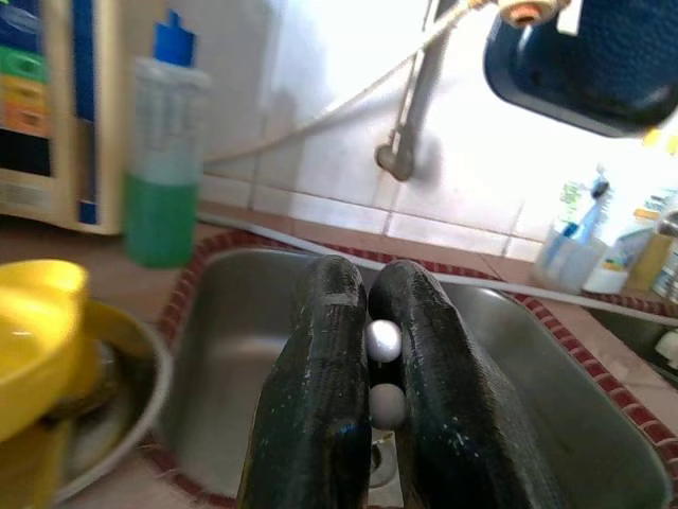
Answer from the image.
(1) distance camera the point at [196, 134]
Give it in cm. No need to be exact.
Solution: 35
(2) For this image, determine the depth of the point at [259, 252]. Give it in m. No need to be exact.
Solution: 0.49
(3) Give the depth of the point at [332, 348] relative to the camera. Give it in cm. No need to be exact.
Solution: 6
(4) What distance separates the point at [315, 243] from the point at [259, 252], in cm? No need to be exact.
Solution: 7
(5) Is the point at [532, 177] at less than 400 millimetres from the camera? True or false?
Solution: false
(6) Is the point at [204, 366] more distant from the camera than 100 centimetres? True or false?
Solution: false
